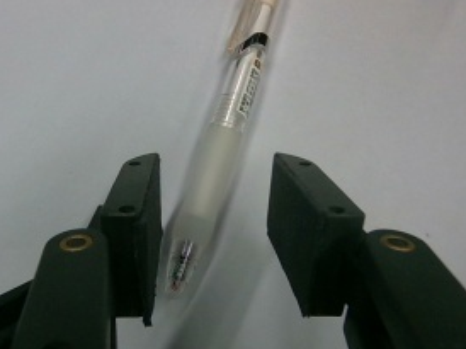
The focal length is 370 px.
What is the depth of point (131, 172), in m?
0.088
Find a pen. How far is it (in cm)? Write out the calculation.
Position in the image: (216, 155)
Edge pixels: (201, 139), (240, 152)
Apparent size = sqrt((240 - 201)^2 + (152 - 139)^2) = 41 px
Physical size ≈ 1.4 cm
Distance from the camera = focal length * physical size / apparent size = 370 * 1.4 / 41 = 12.6 cm
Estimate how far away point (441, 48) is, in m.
0.147
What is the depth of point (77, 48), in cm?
14.0
